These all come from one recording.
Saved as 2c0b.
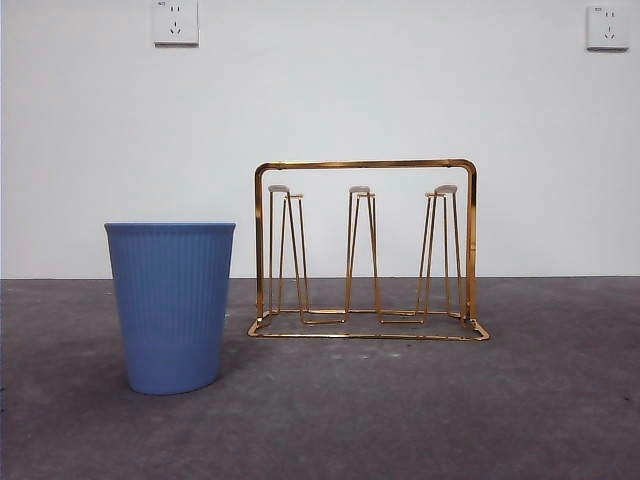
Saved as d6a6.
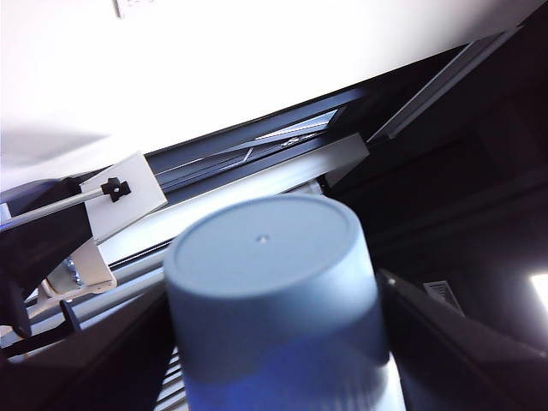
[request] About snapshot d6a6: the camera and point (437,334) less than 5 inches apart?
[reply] Yep
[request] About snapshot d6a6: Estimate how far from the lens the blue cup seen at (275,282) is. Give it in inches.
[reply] Its depth is about 3.5 inches.
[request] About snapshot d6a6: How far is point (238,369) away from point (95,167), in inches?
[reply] About 47.3 inches.
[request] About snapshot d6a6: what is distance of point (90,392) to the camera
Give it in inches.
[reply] It's roughly 3.1 inches from the lens.
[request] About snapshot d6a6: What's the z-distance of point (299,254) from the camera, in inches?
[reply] About 3.8 inches.
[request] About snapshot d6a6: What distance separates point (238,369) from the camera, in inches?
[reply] Somewhere near 3.6 inches.
